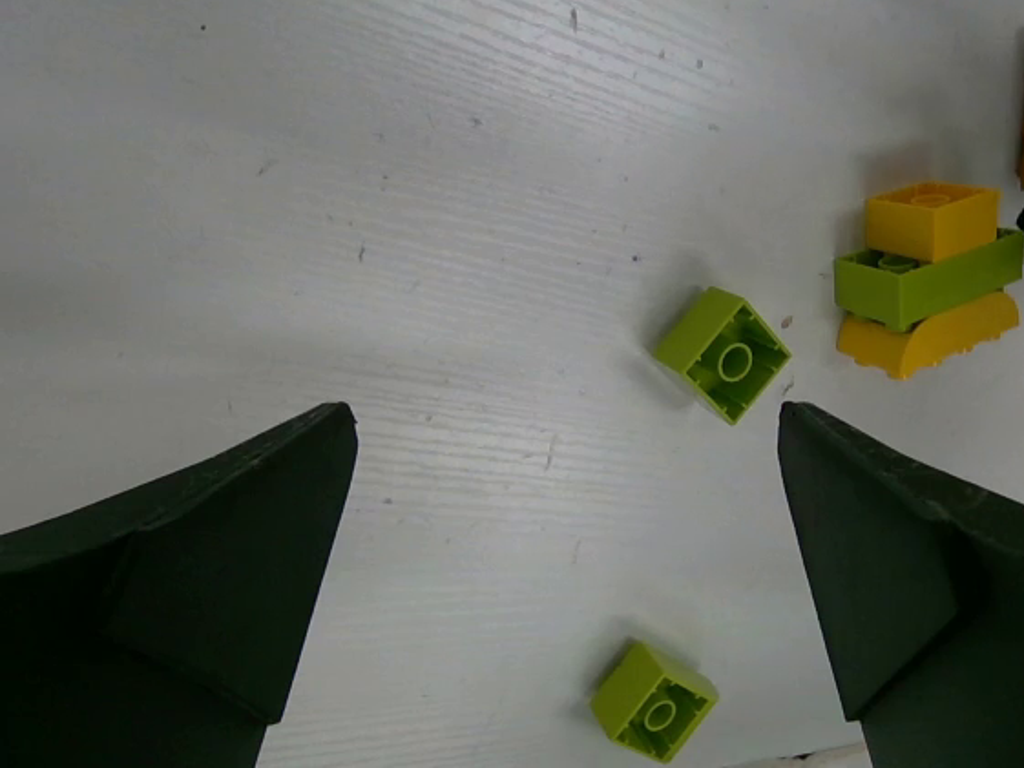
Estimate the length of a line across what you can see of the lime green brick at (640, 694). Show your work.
Actual size ≈ 3.9 cm
Edges: (612, 673), (690, 733)
Apparent size = √((690 - 612)² + (733 - 673)²) = 98 px
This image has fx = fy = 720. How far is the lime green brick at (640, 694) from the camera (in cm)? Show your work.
Depth = focal length · actual size / apparent size = 720 · 3.9 / 98 = 28.7 cm
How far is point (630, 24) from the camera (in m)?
0.21
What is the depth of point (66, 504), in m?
0.18
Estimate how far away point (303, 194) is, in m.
0.18
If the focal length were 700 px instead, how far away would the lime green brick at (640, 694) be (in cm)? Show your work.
Depth = focal length · actual size / apparent size = 700 · 3.9 / 98 = 27.9 cm
